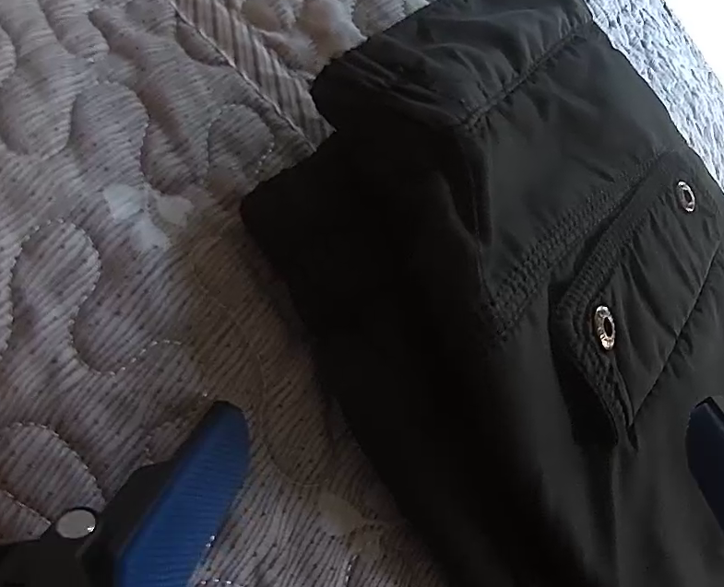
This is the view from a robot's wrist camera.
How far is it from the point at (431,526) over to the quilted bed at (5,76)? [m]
~0.151 m
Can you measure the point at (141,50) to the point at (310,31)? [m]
~0.058 m
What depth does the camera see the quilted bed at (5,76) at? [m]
~0.114 m
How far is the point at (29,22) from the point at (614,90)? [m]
~0.189 m
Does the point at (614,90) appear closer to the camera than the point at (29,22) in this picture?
no
